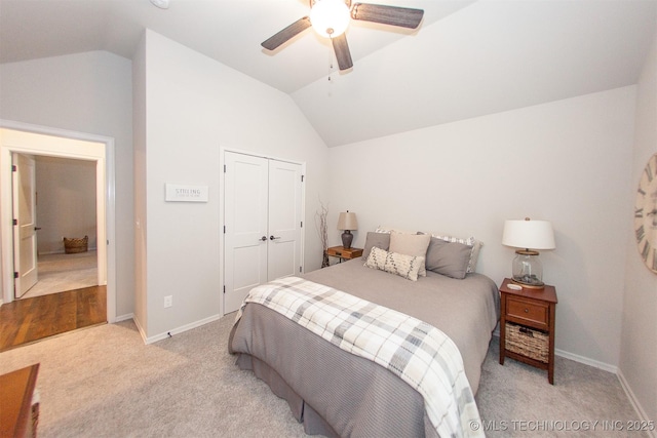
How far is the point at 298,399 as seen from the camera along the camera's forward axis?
151 centimetres

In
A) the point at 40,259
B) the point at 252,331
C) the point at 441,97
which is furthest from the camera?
the point at 40,259

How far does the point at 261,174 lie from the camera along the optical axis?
3.21m

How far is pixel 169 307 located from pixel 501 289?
10.6 ft

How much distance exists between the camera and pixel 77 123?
241 cm

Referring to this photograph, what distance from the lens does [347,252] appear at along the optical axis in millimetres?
3510

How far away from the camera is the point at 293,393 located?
156 cm

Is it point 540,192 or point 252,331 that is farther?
point 540,192

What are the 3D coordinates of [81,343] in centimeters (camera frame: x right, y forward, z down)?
(-241, 228, 121)

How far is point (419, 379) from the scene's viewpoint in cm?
105

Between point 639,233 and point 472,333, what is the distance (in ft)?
4.79

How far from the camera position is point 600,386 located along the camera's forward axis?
1.83 meters

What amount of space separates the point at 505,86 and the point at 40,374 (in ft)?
15.6

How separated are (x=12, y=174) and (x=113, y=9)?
8.76 feet

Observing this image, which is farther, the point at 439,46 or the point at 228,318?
the point at 228,318

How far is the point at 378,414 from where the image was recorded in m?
1.09

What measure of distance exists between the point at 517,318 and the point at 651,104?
181 centimetres

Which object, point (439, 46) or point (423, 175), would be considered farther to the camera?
point (423, 175)

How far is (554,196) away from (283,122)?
3.28 metres

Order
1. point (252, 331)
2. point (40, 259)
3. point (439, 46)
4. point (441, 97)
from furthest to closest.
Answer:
point (40, 259)
point (441, 97)
point (439, 46)
point (252, 331)

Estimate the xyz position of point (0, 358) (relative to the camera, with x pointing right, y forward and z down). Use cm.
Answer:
(-280, 200, 119)

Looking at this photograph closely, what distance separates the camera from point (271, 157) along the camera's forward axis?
3.29 meters

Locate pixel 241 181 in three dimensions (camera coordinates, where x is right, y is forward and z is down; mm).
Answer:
(-1114, 3002, -488)
